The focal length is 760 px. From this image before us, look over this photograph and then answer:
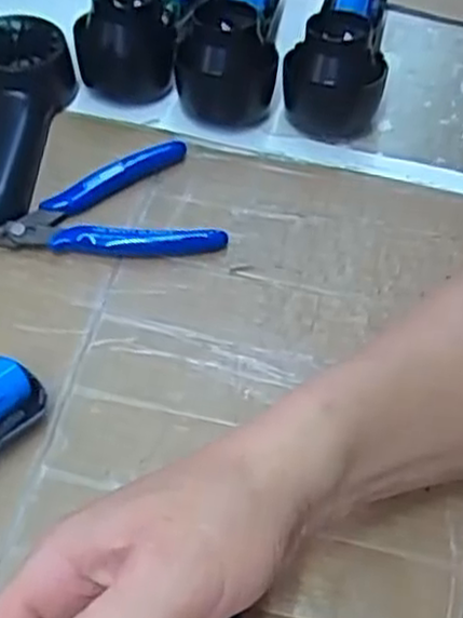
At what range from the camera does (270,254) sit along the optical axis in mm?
423

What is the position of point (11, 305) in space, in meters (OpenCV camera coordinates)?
(-0.112, -0.001, 0.397)

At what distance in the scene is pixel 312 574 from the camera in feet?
1.037

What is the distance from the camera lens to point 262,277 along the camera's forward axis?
0.414m

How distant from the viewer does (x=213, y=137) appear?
477mm

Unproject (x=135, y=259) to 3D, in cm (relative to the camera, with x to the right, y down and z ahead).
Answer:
(-5.1, -2.5, 41.7)

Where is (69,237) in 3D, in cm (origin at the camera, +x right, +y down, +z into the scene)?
(-8.5, -3.6, 41.2)

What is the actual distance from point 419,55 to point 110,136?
0.718 ft

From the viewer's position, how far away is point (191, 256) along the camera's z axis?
420 millimetres

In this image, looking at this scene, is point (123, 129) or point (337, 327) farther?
point (123, 129)

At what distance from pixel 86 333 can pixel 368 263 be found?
157 millimetres

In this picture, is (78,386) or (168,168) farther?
(168,168)

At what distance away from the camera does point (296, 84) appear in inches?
19.15

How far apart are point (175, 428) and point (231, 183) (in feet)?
0.543

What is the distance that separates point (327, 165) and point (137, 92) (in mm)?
126

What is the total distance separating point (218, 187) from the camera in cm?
45.5

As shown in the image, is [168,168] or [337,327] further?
[168,168]

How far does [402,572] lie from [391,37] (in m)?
0.379

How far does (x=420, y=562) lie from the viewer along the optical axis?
1.058 feet

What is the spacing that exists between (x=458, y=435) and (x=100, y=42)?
31.1 centimetres

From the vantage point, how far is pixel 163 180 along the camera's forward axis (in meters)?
0.451
